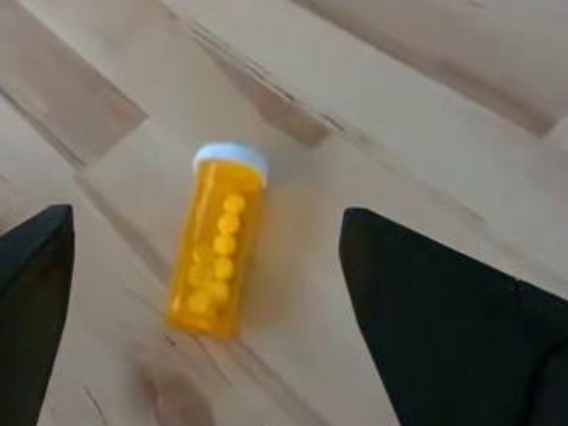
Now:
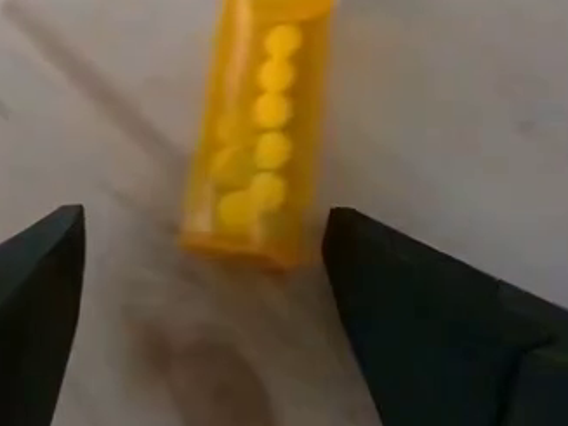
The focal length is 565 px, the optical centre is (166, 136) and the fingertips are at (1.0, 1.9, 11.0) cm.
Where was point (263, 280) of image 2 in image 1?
[212, 348]
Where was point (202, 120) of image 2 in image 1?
[181, 248]
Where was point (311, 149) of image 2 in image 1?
[243, 269]
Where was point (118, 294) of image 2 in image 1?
[127, 352]
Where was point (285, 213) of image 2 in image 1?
[226, 307]
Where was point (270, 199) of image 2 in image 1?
[218, 297]
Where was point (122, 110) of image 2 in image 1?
[141, 243]
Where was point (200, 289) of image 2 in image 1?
[174, 350]
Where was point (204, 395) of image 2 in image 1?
[173, 414]
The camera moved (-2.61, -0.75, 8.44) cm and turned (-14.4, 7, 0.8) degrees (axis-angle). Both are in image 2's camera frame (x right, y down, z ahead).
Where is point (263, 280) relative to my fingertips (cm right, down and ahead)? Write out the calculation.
Same point in image 1: (212, 348)
Lens distortion: small
With the camera's turn undone = (212, 348) rotated by (14.4, -7, -0.8) degrees = (144, 196)
Parallax in x = 144 - 263 = -119 px
Pixels from centre = 144 - 166 = -22 px
Depth = (focal length × move right - pixels from centre × move ahead) / parallax = (565 × (-2.61) - (-22) × 8.44) / (-119) = (-1474.65 - (-185.68)) / (-119) = -1288.97 / (-119) = 10.8 cm
Right of the camera = (x - centre x) × depth / focal length = (263 - 166) × 10.8 / 565 = 1.9 cm
Down from the camera = (y - centre y) × depth / focal length = (280 - 136) × 10.8 / 565 = 2.8 cm
Offset = (right, down, depth) - fingertips = (1.9, 2.8, 10.8) - (1.0, 1.9, 11.0) = (0.9, 0.9, -0.2) cm
If I closed now, would that point be between the fingertips? yes
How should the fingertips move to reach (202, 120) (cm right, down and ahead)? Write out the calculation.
Same point in image 1: (181, 248)
Lens distortion: small
With the camera's turn undone = (181, 248) rotated by (14.4, -7, -0.8) degrees = (112, 105)
Parallax in x = 112 - 202 = -90 px
Pixels from centre = 112 - 166 = -54 px
Depth = (focal length × move right - pixels from centre × move ahead) / parallax = (565 × (-2.61) - (-54) × 8.44) / (-90) = (-1474.65 - (-455.76)) / (-90) = -1018.89 / (-90) = 11.3 cm
Right of the camera = (x - centre x) × depth / focal length = (202 - 166) × 11.3 / 565 = 0.7 cm
Down from the camera = (y - centre y) × depth / focal length = (120 - 136) × 11.3 / 565 = -0.3 cm
Offset = (right, down, depth) - fingertips = (0.7, -0.3, 11.3) - (1.0, 1.9, 11.0) = (-0.3, -2.2, 0.3) cm
If I closed now, would that point be between the fingertips? no
